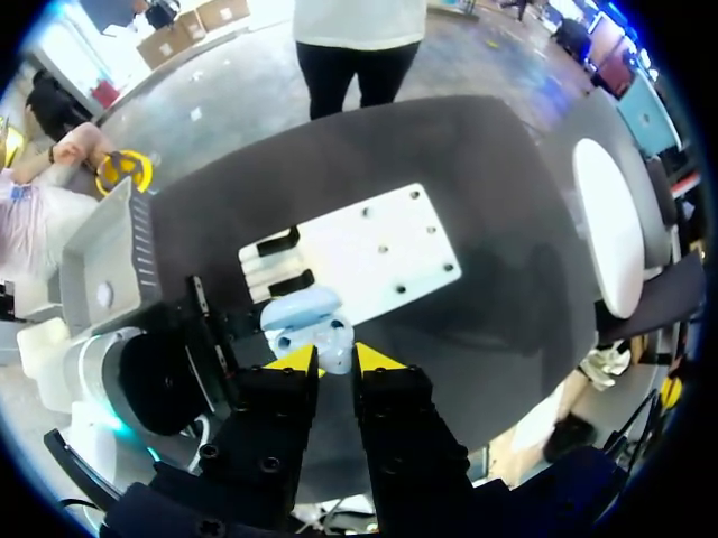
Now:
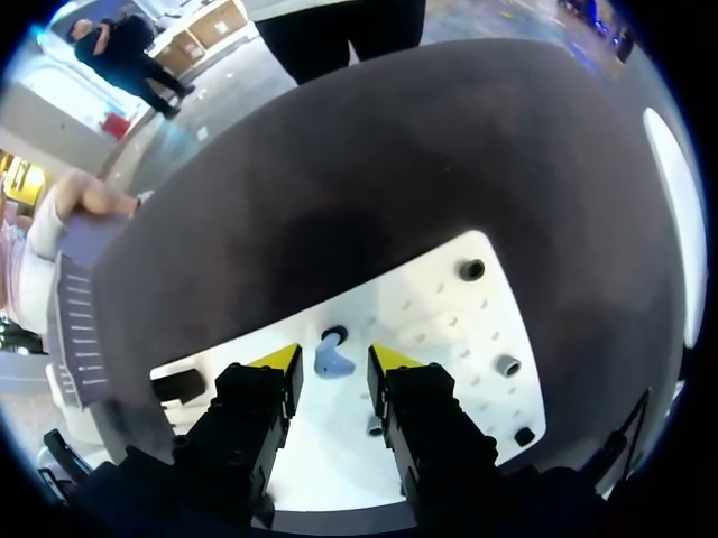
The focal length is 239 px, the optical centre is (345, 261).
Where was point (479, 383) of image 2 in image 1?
[424, 237]
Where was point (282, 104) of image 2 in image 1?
[340, 122]
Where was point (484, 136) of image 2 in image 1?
[429, 154]
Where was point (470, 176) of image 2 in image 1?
[420, 168]
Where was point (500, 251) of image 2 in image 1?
[430, 195]
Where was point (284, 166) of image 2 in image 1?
[345, 153]
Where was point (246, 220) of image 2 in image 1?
[327, 172]
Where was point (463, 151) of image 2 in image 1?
[419, 159]
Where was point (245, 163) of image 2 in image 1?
[323, 146]
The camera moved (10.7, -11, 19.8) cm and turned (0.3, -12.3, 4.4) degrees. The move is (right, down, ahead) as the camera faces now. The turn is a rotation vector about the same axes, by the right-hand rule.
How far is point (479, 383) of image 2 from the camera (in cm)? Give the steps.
Match in image 1: (424, 237)
Lens distortion: too large to triangulate
Depth ≈ 10.1 cm
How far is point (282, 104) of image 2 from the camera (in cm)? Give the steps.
Match in image 1: (340, 122)
Lens distortion: too large to triangulate
Depth ≈ 17.2 cm
